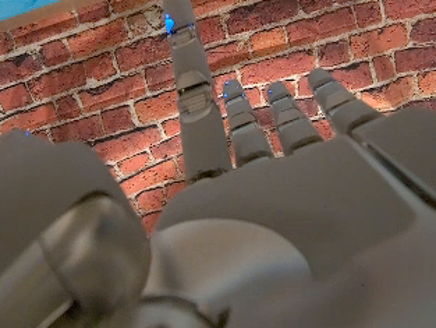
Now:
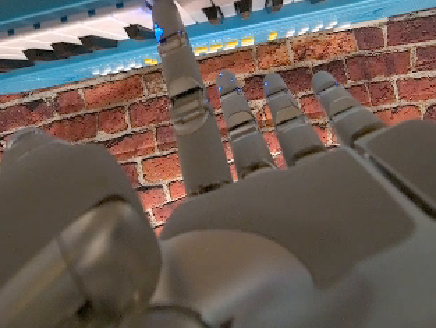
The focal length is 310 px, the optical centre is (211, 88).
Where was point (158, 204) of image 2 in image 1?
[154, 143]
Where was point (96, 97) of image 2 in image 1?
[81, 45]
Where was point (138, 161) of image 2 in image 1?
[130, 103]
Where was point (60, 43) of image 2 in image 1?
out of view
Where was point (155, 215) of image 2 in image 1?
[153, 153]
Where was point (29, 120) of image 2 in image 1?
[18, 75]
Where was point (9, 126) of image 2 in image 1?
out of view
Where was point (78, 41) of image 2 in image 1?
out of view
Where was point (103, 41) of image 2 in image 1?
out of view
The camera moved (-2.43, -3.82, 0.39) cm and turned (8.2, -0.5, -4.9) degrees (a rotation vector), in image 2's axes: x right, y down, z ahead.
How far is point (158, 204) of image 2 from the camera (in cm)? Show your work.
Same point in image 1: (154, 143)
Lens distortion: small, but non-square pixels can throw off triangulation
Depth by eye ~ 80.2 cm
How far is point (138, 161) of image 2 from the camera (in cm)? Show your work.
Same point in image 1: (130, 103)
Lens distortion: small, but non-square pixels can throw off triangulation
Depth by eye ~ 80.6 cm
